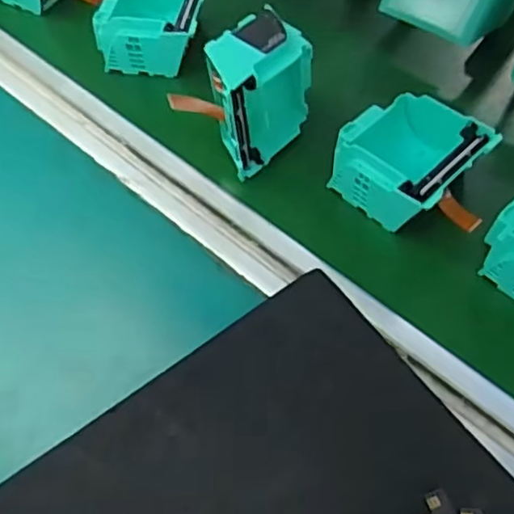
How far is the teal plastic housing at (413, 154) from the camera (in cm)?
37.0
